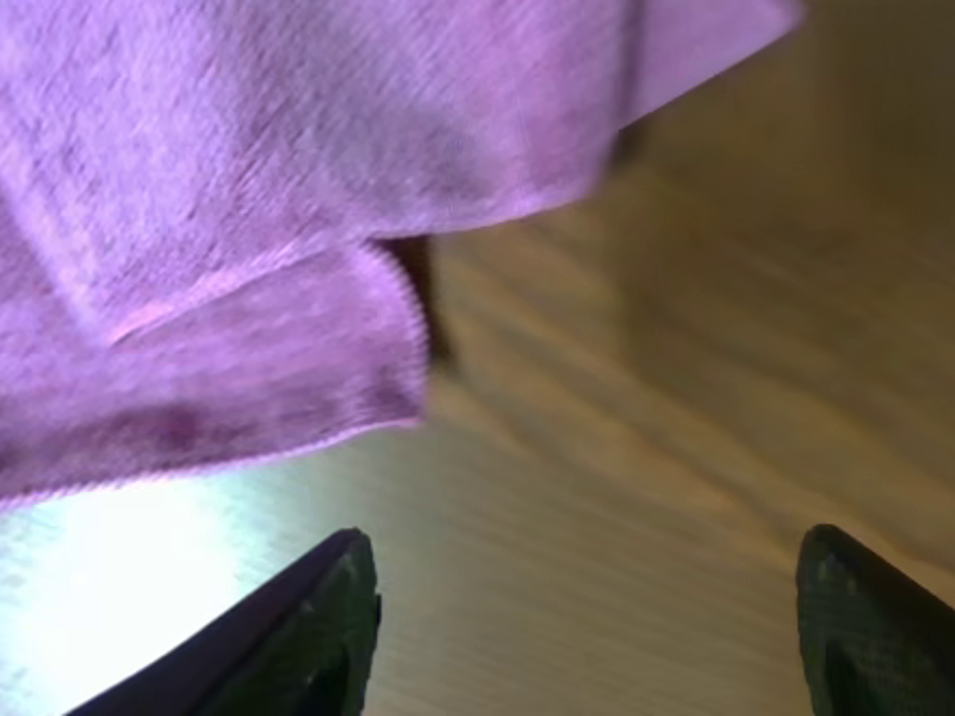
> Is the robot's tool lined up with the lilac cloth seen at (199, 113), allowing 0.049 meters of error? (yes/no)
No
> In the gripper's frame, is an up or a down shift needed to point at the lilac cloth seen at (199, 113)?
The gripper should go up.
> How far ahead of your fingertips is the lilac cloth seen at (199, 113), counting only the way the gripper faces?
Estimated 0.106 meters.
